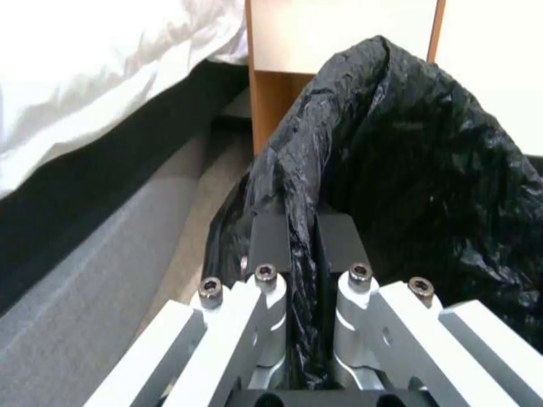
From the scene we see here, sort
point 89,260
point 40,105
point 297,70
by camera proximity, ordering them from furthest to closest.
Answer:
point 297,70 → point 89,260 → point 40,105

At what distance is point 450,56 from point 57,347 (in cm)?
73.9

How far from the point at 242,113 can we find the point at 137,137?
0.68 metres

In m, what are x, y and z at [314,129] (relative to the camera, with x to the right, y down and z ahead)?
(0.020, -0.028, 0.137)

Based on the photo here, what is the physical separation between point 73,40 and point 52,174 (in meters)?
0.13

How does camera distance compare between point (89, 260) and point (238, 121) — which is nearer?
point (89, 260)

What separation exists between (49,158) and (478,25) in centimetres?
67.7

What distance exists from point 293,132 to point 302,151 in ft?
0.05

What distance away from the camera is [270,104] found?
77.7 cm

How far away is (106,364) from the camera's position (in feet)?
1.48

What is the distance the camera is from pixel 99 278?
1.404ft

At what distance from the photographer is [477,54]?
525 millimetres

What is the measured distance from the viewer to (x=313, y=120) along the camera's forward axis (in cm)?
13.9

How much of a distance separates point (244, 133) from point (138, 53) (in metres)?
0.74

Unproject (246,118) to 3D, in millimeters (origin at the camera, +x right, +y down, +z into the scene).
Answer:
(-105, -259, 1105)

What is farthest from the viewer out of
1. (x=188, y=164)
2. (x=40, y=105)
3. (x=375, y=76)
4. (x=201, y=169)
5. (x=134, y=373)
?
(x=201, y=169)

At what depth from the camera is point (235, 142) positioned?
106.2cm

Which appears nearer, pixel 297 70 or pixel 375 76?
pixel 375 76

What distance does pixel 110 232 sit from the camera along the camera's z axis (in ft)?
1.46

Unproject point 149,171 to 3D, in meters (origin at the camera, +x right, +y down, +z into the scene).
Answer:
(-0.232, -0.049, 0.522)

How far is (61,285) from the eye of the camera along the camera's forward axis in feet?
1.22

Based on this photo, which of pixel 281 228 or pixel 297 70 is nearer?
pixel 281 228

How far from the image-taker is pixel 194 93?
0.60 m
